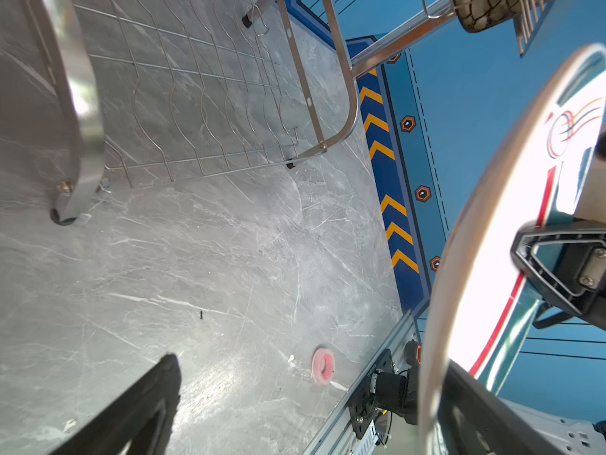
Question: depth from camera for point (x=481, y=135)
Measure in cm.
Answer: Somewhere near 64.1cm.

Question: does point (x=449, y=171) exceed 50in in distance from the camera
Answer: no

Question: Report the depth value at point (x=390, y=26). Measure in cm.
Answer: I'd estimate 68.4cm.

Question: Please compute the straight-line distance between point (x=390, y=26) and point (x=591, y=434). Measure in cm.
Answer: Somewhere around 87.1cm.

